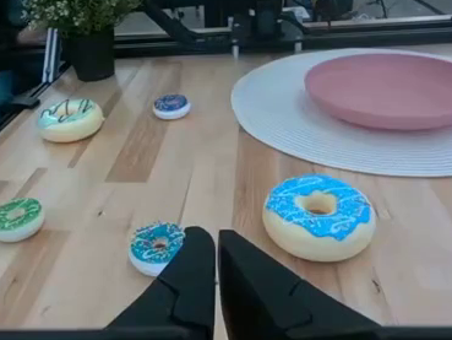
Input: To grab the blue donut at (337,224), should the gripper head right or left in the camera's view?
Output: right
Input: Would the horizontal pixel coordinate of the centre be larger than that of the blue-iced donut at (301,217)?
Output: no
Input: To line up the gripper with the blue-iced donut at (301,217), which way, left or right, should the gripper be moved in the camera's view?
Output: right
